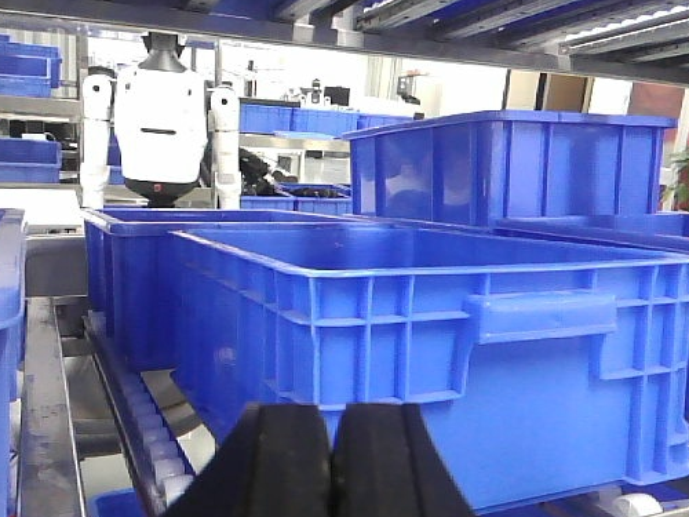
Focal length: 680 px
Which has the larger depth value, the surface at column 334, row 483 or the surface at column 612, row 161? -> The surface at column 612, row 161 lies farther out.
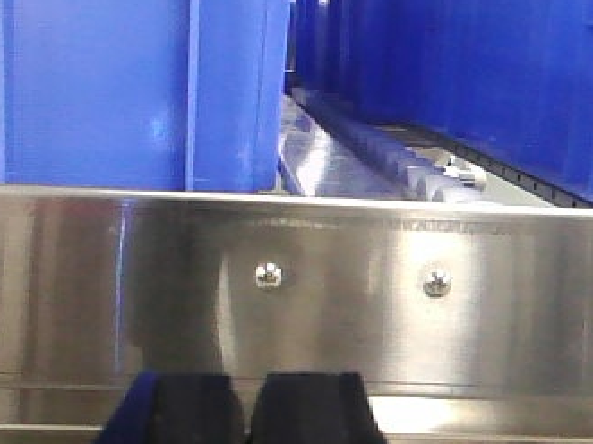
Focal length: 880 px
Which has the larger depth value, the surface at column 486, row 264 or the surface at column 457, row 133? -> The surface at column 457, row 133 lies farther out.
